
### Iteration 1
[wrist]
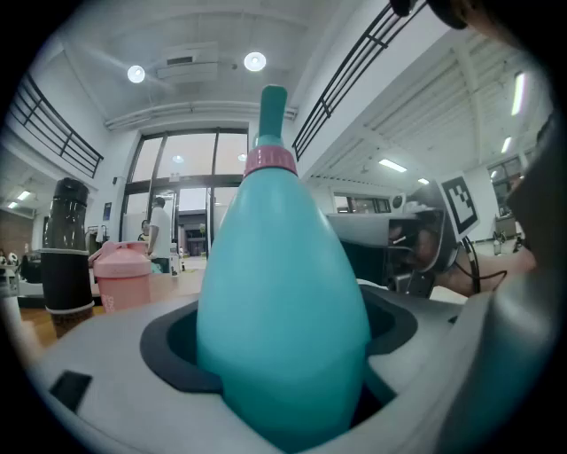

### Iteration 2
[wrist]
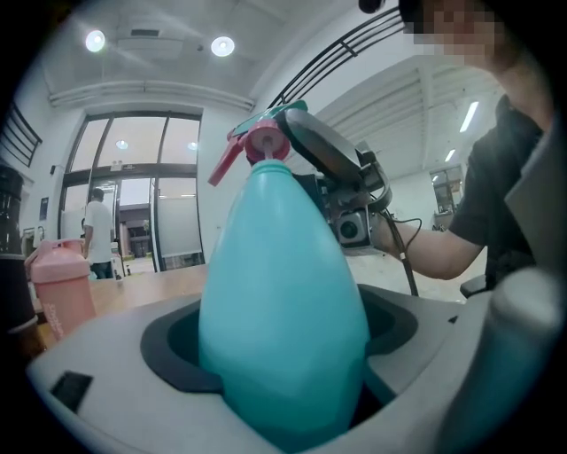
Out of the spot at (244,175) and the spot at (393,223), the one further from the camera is the spot at (244,175).
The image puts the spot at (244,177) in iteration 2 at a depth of 197 cm.
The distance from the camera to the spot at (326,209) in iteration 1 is 382 cm.
